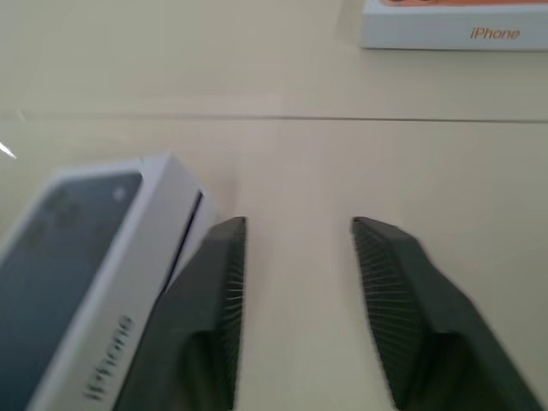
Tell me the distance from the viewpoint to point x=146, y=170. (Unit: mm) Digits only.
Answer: 154
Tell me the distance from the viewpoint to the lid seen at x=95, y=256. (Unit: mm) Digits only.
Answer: 130
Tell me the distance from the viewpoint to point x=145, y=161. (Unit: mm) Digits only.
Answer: 159
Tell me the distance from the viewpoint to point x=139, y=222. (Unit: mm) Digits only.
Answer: 135
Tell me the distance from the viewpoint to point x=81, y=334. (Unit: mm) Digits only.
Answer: 107
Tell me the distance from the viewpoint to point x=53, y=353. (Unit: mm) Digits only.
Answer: 107
